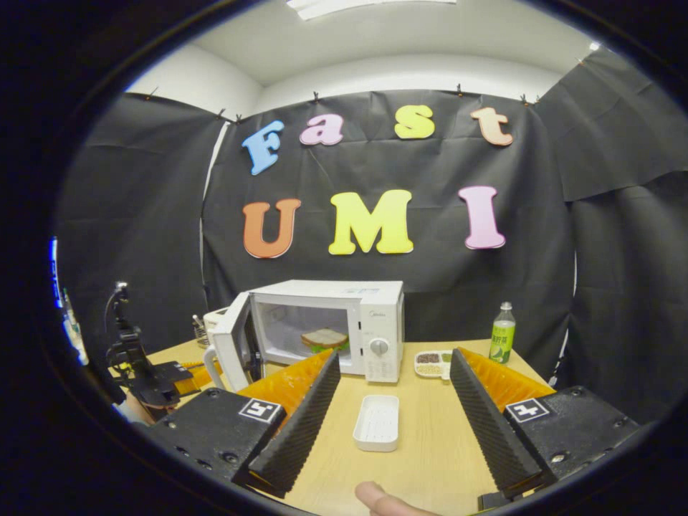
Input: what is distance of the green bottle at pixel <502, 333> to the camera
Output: That's 46.1 centimeters.
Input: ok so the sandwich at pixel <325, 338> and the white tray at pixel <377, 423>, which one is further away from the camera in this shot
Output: It's the sandwich.
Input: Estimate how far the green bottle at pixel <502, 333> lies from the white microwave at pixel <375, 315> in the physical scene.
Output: The distance is about 34.5 centimeters.
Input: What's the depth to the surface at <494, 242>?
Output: Somewhere near 75.4 centimeters.
